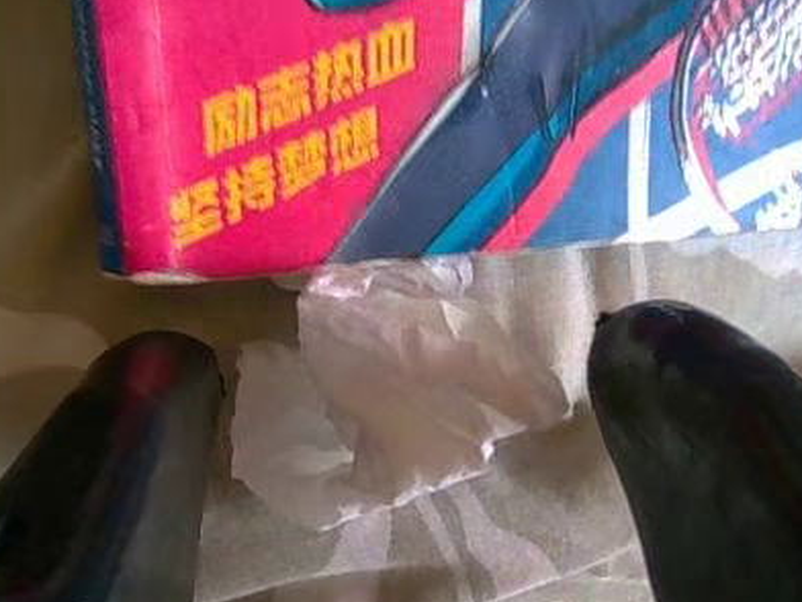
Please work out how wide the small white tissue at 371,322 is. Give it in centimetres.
The small white tissue at 371,322: about 4.0 cm.
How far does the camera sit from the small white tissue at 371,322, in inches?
The small white tissue at 371,322 sits about 4.1 in away.
